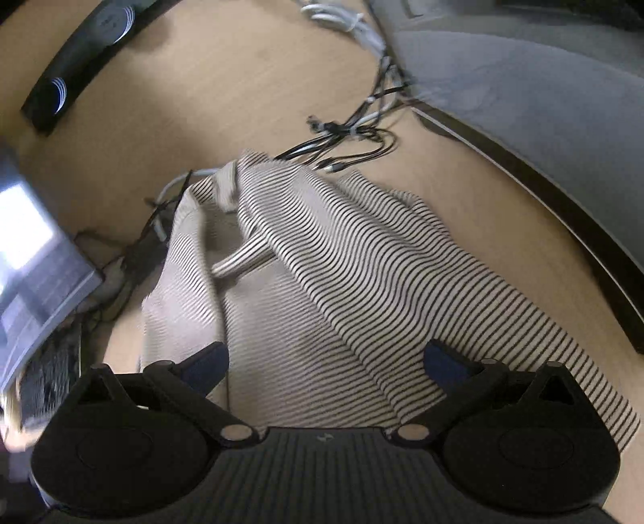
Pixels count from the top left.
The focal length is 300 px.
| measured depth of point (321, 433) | 6 centimeters |
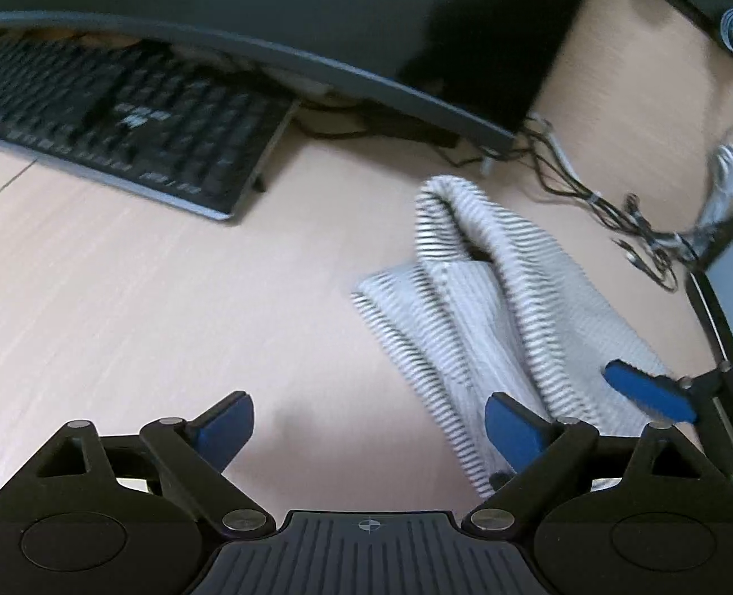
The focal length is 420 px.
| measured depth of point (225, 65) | 35 centimeters |
